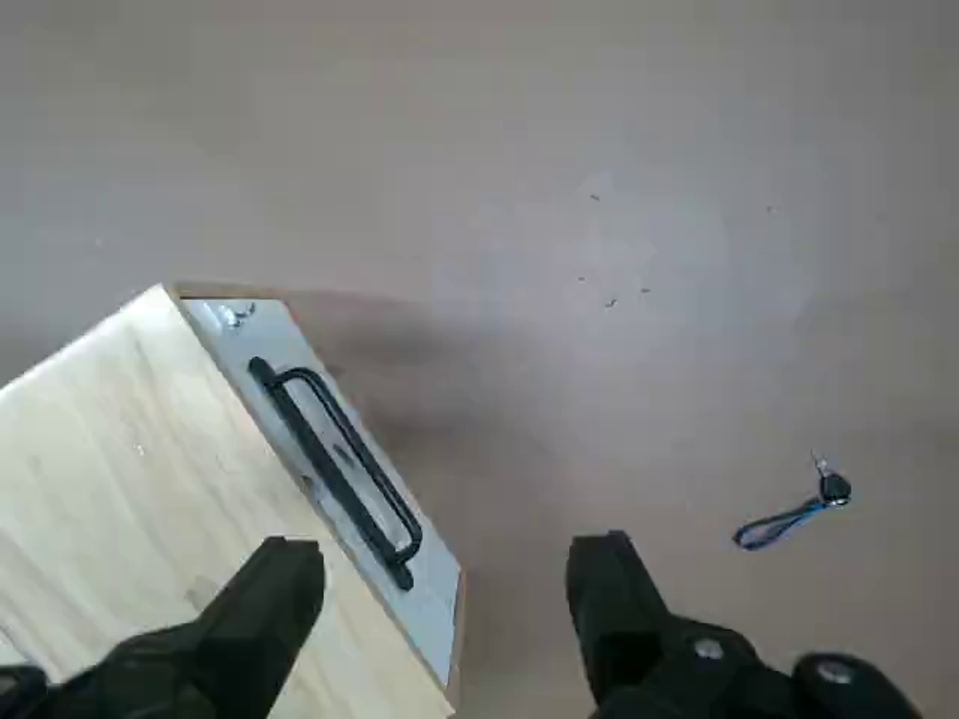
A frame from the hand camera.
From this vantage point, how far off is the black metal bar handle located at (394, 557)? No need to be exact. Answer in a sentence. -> In camera coordinates, the black metal bar handle located at (394, 557) has a depth of 43 centimeters.
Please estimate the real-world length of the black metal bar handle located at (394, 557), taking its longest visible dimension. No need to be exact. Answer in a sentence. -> Measured end to end, the black metal bar handle located at (394, 557) is approximately 17 centimeters.
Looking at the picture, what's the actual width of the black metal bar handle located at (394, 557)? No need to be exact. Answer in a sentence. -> From the image, the width of the black metal bar handle located at (394, 557) is estimated at 4 centimeters.
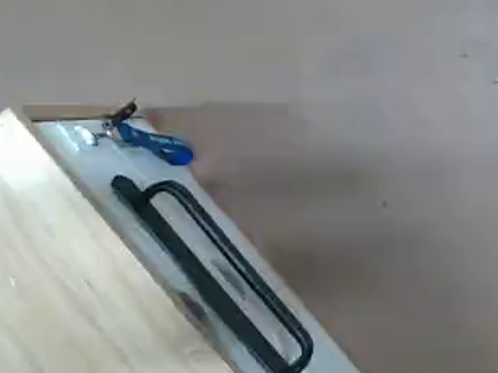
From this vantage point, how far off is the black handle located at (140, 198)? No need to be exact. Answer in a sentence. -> In camera coordinates, the black handle located at (140, 198) has a depth of 43 centimeters.
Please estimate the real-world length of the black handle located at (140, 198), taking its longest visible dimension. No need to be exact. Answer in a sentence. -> Measured end to end, the black handle located at (140, 198) is approximately 17 centimeters.
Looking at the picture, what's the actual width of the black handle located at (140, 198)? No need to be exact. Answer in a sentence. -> From the image, the width of the black handle located at (140, 198) is estimated at 4 centimeters.
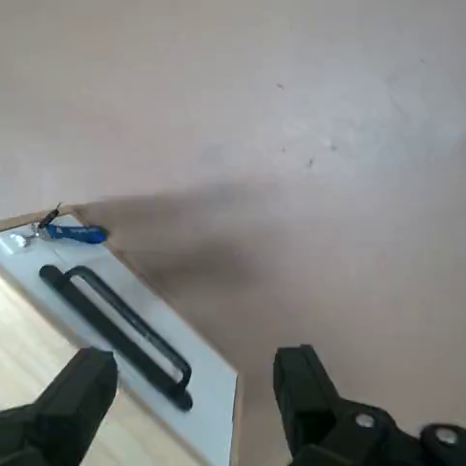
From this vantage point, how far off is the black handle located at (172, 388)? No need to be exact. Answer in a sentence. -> In camera coordinates, the black handle located at (172, 388) has a depth of 38 centimeters.
